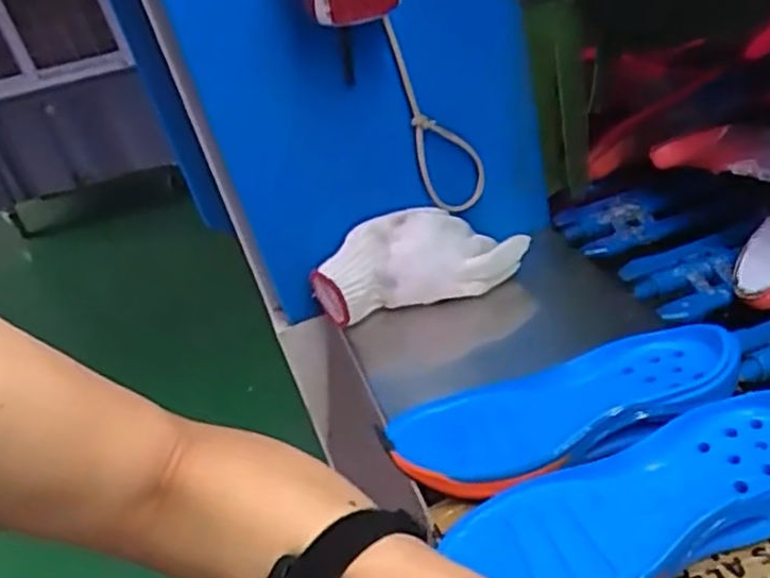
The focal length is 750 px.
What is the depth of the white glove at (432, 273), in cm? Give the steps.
Endpoints: (311, 286), (528, 235)
Real span: about 19.7 cm
Apparent span = sqrt((528 - 311)^2 + (286 - 235)^2) = 223 px
Distance = focal length * real span / apparent span = 750 * 19.7 / 223 = 66.3 cm
